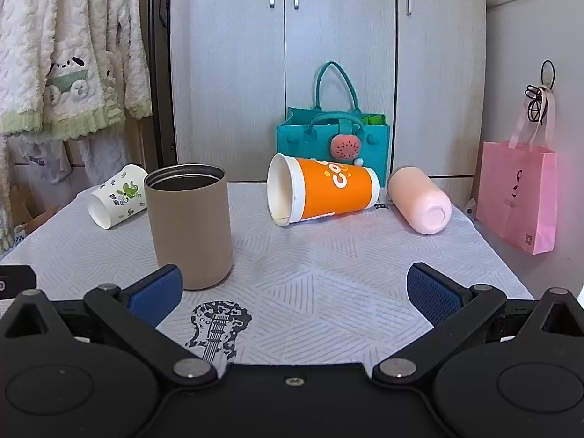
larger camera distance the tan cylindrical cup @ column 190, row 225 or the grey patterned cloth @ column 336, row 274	grey patterned cloth
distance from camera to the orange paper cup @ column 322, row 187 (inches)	16.3
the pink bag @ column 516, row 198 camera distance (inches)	31.4
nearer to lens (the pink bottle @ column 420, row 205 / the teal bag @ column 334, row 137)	pink bottle
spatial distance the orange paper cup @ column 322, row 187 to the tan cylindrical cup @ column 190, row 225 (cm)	18.5
